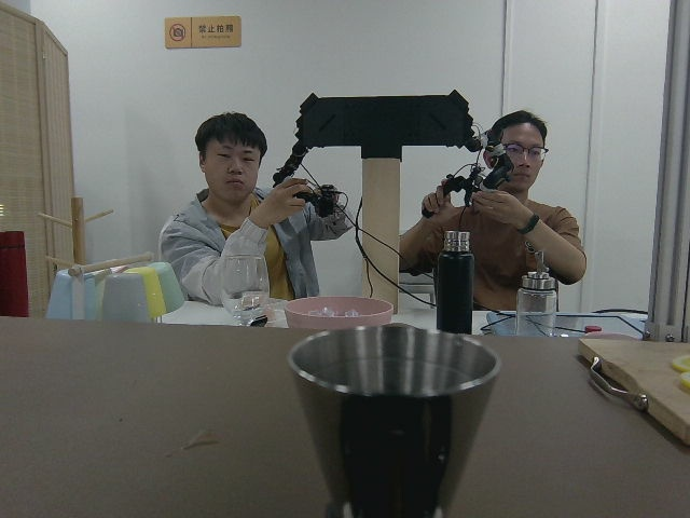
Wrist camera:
[INFO] depth of the surface at (342, 437) (feet): 0.7
[INFO] farther object (the surface at (384, 138) | the surface at (208, 98)): surface at (208, 98)
[INFO] depth of the surface at (76, 44) (feet): 8.2
[INFO] larger camera distance the surface at (226, 246) or the surface at (16, 149): surface at (16, 149)
[INFO] the surface at (342, 437) / the surface at (505, 195) distance (feet): 4.1
[INFO] the surface at (505, 195) z-depth (feet): 4.4
